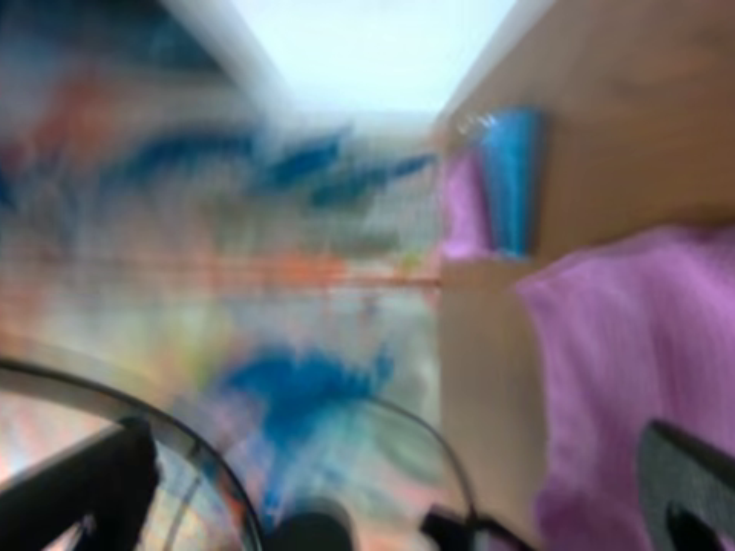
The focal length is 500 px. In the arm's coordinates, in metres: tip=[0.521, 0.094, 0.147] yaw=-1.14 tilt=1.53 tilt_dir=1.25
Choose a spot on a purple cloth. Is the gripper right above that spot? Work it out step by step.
Purple cloth: at (711, 328)
Spot straight below the gripper: right of the image
Gap right in the image ≈ -0.111 m
Gap up in the image ≈ 0.052 m
Image right, in the arm's axes = (cos(yaw), sin(yaw)) = (cos(-1.14), sin(-1.14)) = (0.418, -0.909)
Image up, in the arm's axes = (-sin(yaw), cos(yaw)) = (0.909, 0.418)
Move = gap right × image right + gap up × image up = -0.111 × (0.418, -0.909) + 0.052 × (0.909, 0.418) = (0.001, 0.123) m
New position = tip + move = (0.521, 0.094) + (0.001, 0.123) = (0.522, 0.217) m
Length of the move = √(0.001² + 0.123²) = 0.123 m
Lined up (within 0.02 m)? 0.123 ≥ 0.02, so no
